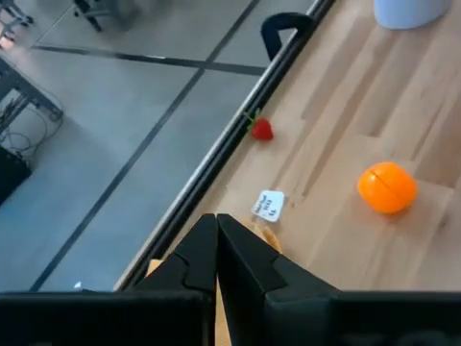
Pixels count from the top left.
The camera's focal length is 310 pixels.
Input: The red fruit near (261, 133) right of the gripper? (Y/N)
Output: Y
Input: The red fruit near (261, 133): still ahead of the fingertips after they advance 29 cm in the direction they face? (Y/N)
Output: Y
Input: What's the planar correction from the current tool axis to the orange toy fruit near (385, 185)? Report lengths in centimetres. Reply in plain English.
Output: Move 19.0 cm right and 6.4 cm down.
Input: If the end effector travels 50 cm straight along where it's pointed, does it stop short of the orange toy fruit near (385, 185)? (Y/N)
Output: N
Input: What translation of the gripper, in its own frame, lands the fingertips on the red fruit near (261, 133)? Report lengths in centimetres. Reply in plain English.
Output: Go 9.3 cm right, 4.4 cm down and 36.7 cm forward.
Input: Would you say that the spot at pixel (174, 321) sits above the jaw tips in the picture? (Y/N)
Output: N.
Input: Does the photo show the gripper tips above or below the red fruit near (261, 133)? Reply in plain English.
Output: In the photo, the gripper tips are below the red fruit near (261, 133).
